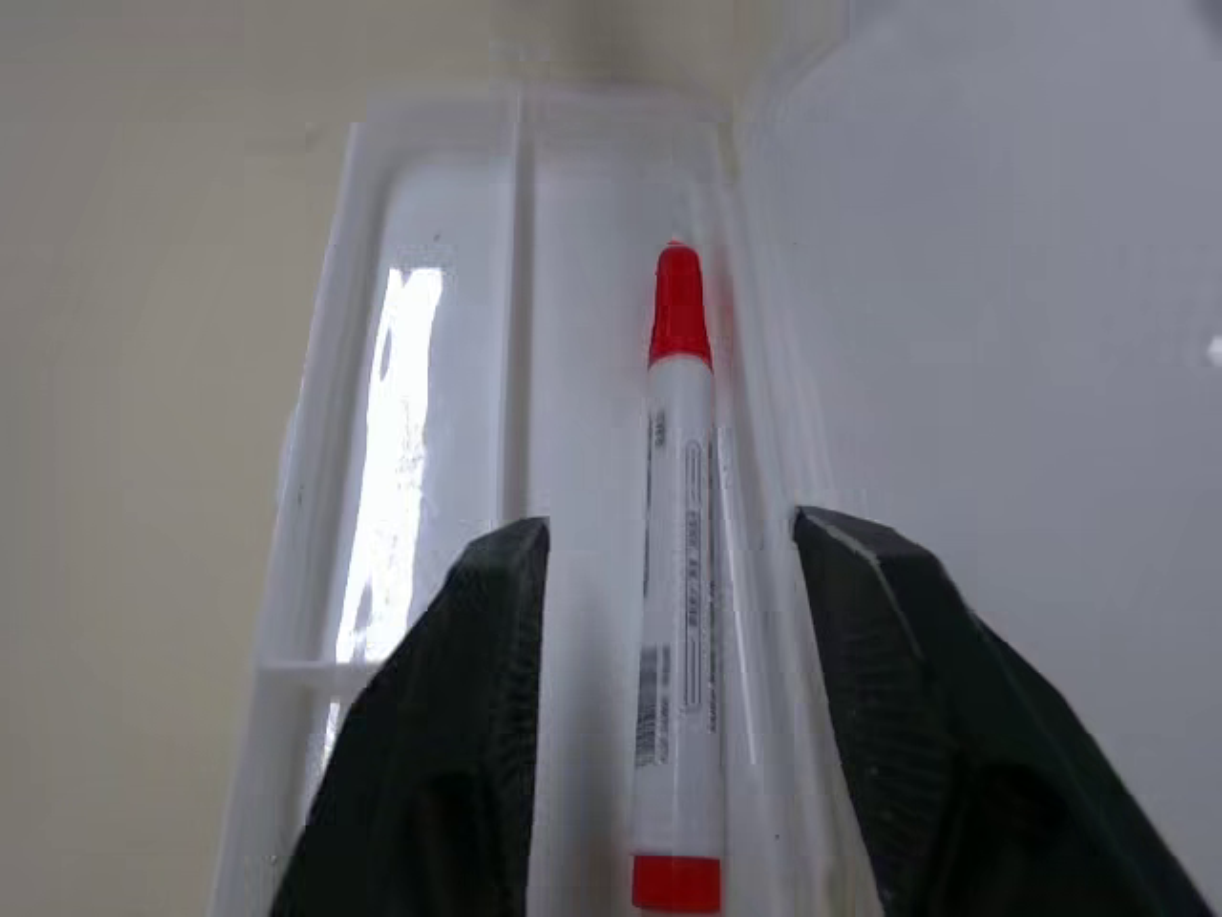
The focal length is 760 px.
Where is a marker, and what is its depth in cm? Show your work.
Location: (676, 574)
Edge pixels: (644, 578), (716, 578)
Span in pixels = 716 − 644 = 72 px
Real span ≈ 1.2 cm
Depth = focal length × real span / span in pixels = 760 × 1.2 / 72 = 12.7 cm
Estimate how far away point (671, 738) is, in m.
0.116
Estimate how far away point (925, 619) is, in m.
0.069
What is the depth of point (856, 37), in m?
0.151
